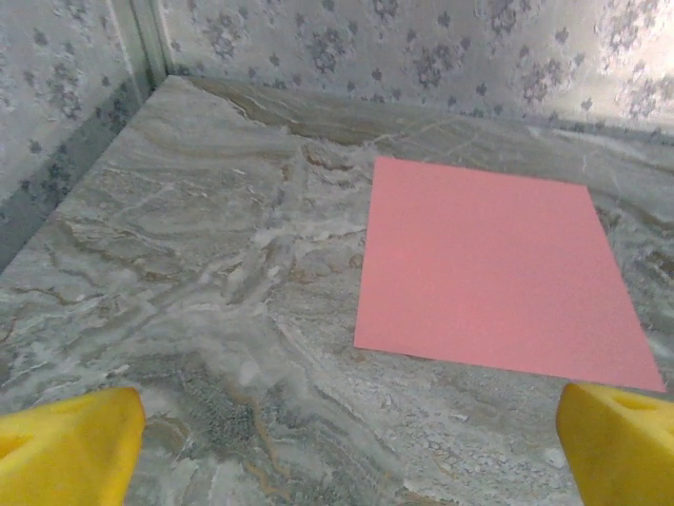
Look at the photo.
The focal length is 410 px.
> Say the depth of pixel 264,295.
28.1 cm
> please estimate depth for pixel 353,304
28.1 cm
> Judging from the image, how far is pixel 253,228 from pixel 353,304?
10.0 cm
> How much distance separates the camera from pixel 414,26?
41.3 cm
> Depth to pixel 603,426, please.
7.8 cm
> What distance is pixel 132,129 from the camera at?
38.9 cm
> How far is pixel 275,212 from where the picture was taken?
33.2 cm
